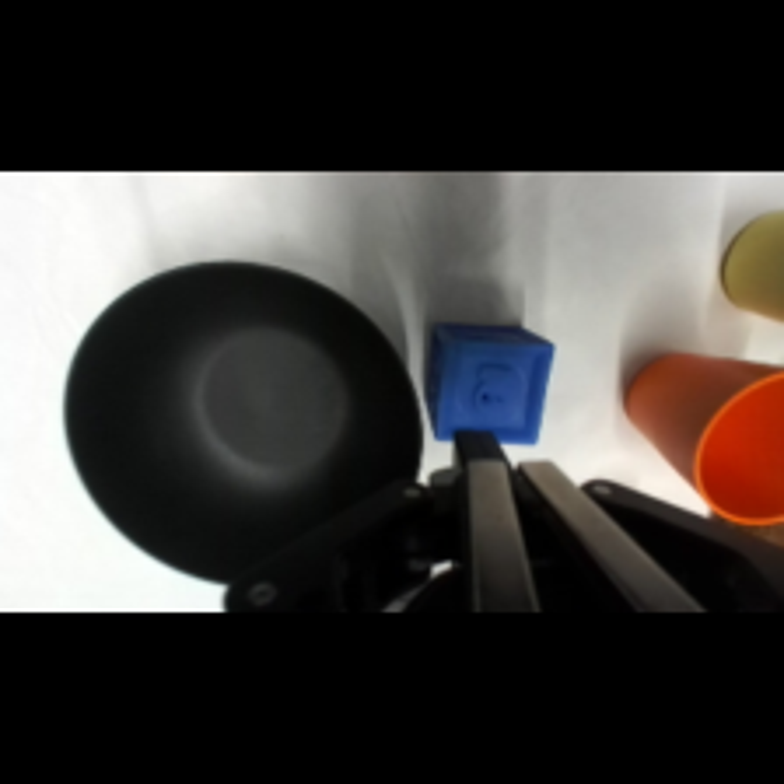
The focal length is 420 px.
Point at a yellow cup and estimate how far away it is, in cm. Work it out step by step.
Position in the image: (754, 260)
Edge pixels: (754, 222), (754, 309)
Apparent span = 309 - 222 = 87 px
True span ≈ 4.9 cm
Depth = focal length * true span / apparent span = 420 * 4.9 / 87 = 23.7 cm
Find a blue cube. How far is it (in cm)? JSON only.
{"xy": [491, 379], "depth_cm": 21.6}
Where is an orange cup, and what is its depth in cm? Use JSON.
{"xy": [719, 446], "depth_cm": 25.6}
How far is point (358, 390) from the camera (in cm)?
26.5
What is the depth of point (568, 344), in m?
0.264
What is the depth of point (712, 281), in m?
0.255
